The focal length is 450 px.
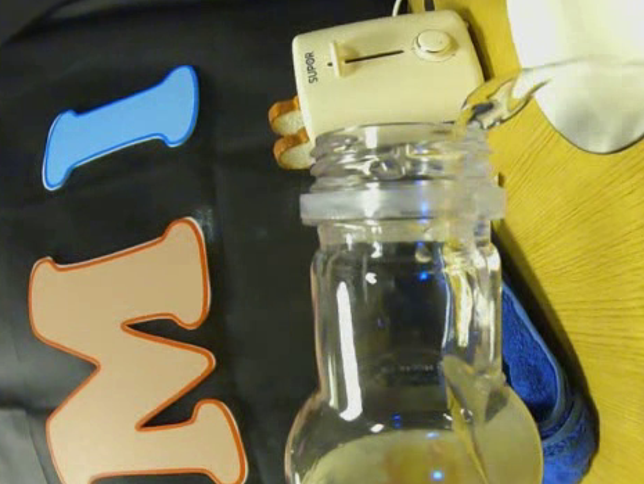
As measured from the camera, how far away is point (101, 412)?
1.549 ft

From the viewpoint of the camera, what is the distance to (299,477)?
8.4 centimetres

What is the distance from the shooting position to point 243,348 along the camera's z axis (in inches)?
18.69

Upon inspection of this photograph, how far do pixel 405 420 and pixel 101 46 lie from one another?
2.440 feet

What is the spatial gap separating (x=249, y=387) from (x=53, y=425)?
1.010 feet

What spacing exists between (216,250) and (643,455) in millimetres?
461

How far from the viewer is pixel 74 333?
0.501m

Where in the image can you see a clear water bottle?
(412, 354)

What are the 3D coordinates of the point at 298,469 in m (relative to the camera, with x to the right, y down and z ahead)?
(-0.008, 0.056, 0.086)

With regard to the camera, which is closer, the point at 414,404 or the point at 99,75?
the point at 414,404

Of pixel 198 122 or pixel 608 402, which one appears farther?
pixel 198 122

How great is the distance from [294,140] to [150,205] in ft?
0.768

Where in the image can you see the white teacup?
[598, 7]

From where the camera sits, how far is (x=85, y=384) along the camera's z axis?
1.586 ft

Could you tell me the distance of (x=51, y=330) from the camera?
507mm

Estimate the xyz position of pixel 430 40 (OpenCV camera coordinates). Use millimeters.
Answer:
(69, -171, 290)

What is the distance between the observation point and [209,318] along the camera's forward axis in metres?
0.486

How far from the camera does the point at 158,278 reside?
50.2cm

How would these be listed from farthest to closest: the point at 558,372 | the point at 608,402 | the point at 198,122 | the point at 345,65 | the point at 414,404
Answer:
the point at 198,122 > the point at 345,65 > the point at 558,372 > the point at 608,402 > the point at 414,404
